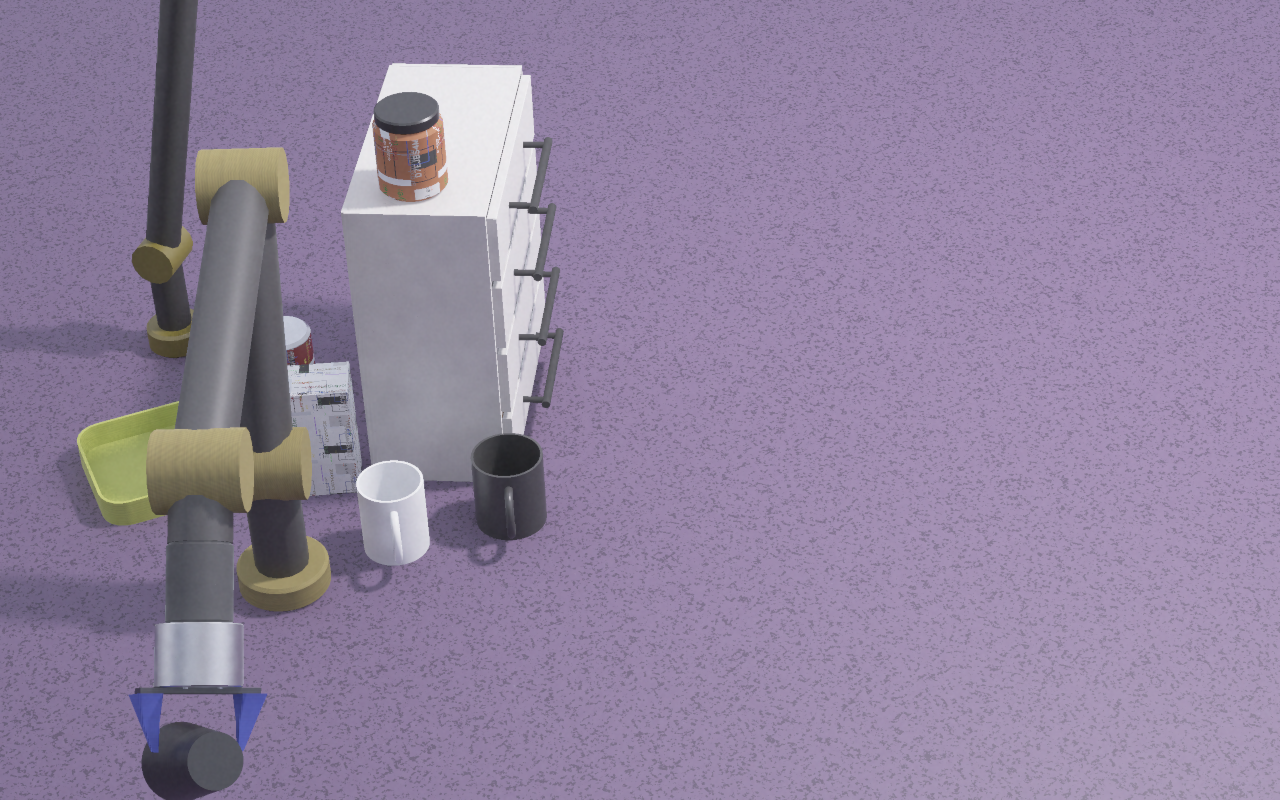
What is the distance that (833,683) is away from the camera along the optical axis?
2739 millimetres

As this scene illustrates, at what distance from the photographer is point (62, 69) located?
12.809 feet

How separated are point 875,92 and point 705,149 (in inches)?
12.07

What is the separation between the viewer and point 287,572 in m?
2.852

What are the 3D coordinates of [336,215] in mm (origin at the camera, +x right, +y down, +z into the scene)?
(-437, -266, 3538)

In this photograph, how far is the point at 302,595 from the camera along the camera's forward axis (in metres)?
2.850

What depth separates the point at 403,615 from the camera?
284.9 centimetres

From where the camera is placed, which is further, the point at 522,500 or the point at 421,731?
the point at 522,500

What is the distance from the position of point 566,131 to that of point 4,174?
0.839 metres

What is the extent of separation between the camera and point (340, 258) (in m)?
3.449

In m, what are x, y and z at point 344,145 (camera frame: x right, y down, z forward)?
(-0.444, -0.383, 3.693)

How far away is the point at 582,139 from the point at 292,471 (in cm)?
109.1

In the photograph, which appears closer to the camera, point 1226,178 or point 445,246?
point 445,246

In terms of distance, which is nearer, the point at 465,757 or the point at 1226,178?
the point at 465,757

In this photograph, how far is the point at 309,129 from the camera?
3734 mm

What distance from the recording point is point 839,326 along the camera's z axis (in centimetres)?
328.4

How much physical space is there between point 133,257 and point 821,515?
0.959 meters
